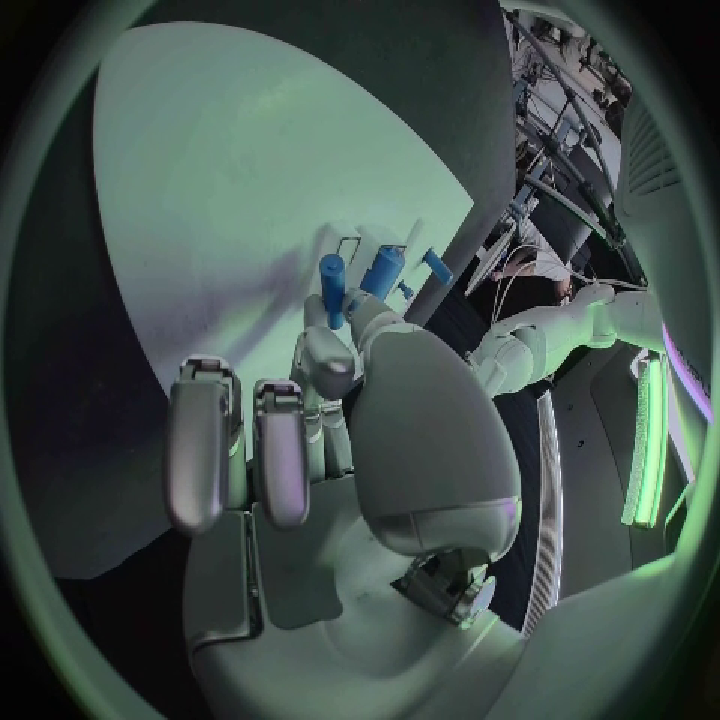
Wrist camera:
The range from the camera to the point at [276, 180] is 72 millimeters.
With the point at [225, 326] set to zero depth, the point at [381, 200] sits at 22 millimeters.
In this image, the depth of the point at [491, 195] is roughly 292 millimeters.
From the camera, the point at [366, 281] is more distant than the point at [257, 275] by 50 millimeters.
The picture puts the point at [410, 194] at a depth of 141 millimeters.
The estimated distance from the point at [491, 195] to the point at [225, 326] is 460 millimeters.
